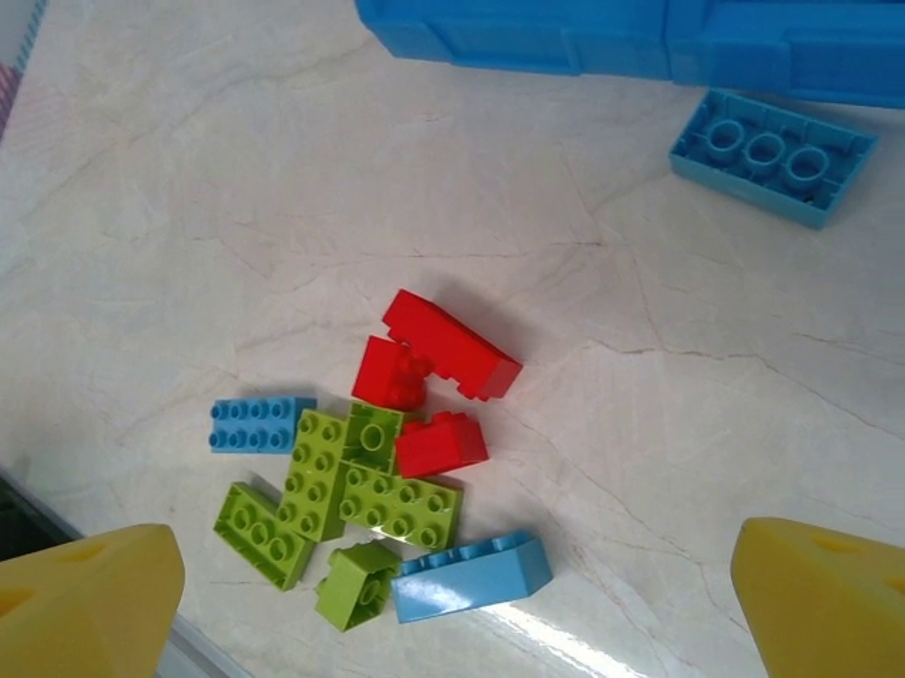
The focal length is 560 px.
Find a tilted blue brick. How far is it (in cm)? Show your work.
Position in the image: (471, 577)
Edge pixels: (392, 598), (545, 558)
Span in pixels = √((545 − 392)² + (598 − 558)²) = 158 px
Real span ≈ 6.9 cm
Distance from the camera = focal length × real span ÷ span in pixels = 560 × 6.9 ÷ 158 = 24.5 cm
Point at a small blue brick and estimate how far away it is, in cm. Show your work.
Position in the image: (262, 423)
Edge pixels: (263, 397), (263, 454)
Span in pixels = 454 − 397 = 57 px
Real span ≈ 3.1 cm
Distance from the camera = focal length × real span ÷ span in pixels = 560 × 3.1 ÷ 57 = 30.5 cm
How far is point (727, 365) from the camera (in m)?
0.227
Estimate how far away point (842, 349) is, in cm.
21.0
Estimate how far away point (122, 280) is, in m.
0.427
